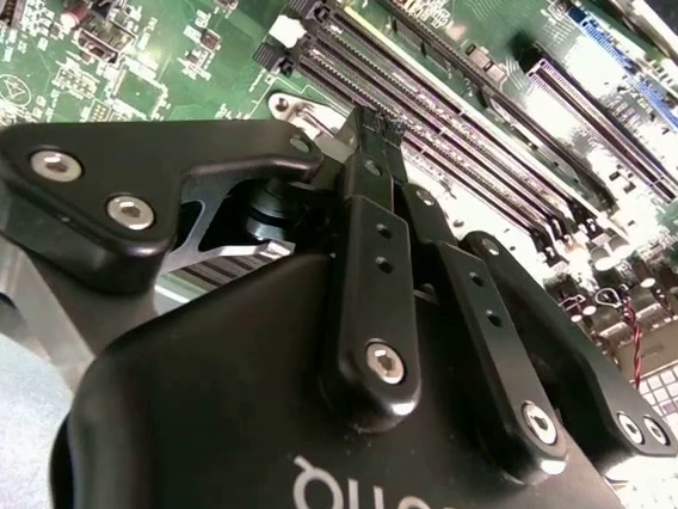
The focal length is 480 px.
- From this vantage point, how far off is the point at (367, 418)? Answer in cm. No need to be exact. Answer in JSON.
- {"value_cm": 7}
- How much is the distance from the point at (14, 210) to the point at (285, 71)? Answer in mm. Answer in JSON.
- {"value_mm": 102}
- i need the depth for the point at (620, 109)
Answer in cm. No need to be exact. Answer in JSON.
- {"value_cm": 17}
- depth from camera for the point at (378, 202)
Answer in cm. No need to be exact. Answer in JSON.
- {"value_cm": 11}
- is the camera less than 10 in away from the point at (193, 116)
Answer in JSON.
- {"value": true}
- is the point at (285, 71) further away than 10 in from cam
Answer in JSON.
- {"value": false}
